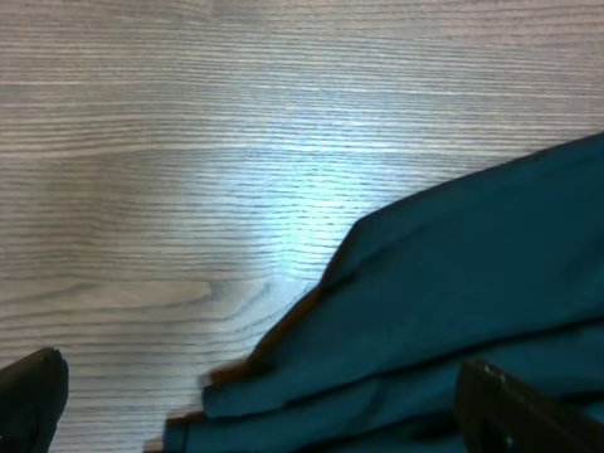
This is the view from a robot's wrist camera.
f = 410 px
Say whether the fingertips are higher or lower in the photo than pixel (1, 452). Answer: higher
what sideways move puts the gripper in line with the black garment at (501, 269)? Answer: right 17.5 cm
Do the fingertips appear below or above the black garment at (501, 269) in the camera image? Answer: below
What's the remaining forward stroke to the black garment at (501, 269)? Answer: around 18.4 cm
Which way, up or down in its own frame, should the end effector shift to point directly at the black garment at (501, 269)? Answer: down
